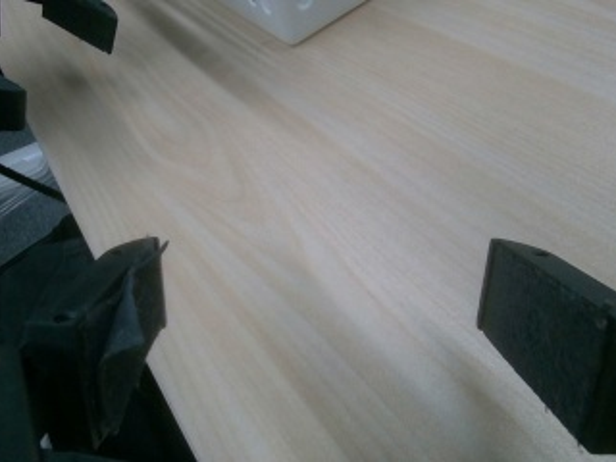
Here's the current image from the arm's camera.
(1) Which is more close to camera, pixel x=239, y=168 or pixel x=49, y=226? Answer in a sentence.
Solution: Pretty sure it's pixel x=239, y=168.
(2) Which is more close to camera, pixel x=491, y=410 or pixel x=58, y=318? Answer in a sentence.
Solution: Pretty sure it's pixel x=58, y=318.
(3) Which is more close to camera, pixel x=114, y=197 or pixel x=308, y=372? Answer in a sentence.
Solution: Pretty sure it's pixel x=308, y=372.
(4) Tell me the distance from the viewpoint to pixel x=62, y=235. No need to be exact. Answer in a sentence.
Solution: That's 356 mm.
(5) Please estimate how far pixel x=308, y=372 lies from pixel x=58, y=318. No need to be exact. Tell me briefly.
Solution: Estimated: 83 mm.
